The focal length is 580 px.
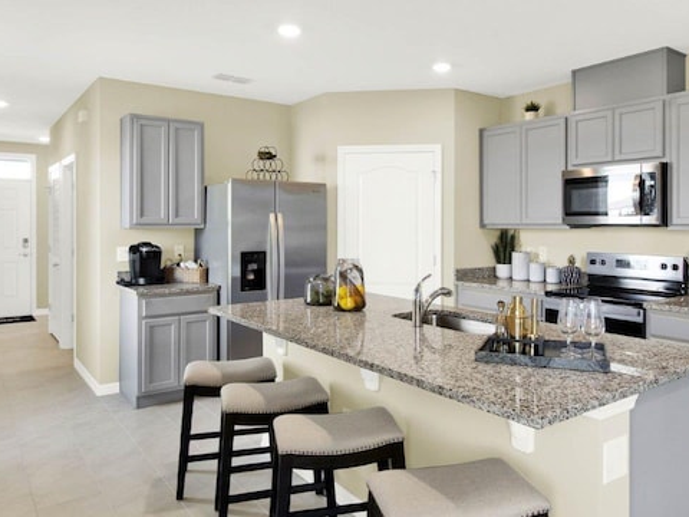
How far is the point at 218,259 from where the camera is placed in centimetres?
477

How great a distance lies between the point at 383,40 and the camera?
376 cm

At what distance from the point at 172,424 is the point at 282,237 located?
63.7 inches

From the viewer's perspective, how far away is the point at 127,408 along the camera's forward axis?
176 inches

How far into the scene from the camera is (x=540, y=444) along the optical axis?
5.70 feet

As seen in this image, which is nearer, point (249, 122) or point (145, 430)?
point (145, 430)

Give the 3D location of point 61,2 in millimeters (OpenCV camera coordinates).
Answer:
(-1508, -1369, 3226)

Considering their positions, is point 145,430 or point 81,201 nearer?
point 145,430

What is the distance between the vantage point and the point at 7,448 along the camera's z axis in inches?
146

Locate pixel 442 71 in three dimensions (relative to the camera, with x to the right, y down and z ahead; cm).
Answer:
(75, -143, 440)

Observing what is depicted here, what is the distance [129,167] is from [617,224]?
3.67m

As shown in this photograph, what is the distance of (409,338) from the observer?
229 centimetres

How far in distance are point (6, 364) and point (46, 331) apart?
1736 millimetres

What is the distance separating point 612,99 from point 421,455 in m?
3.09

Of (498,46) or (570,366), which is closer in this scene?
(570,366)

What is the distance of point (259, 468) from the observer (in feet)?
8.98

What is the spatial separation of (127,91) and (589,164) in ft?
12.1

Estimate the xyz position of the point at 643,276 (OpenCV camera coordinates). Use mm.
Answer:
(2182, 131, 4121)

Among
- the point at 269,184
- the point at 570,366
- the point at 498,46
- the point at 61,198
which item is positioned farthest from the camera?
the point at 61,198

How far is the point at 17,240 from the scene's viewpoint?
8553mm

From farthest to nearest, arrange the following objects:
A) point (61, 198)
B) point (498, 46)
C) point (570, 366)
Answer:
point (61, 198) > point (498, 46) > point (570, 366)

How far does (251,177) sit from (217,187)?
75cm

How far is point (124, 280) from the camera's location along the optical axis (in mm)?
4816
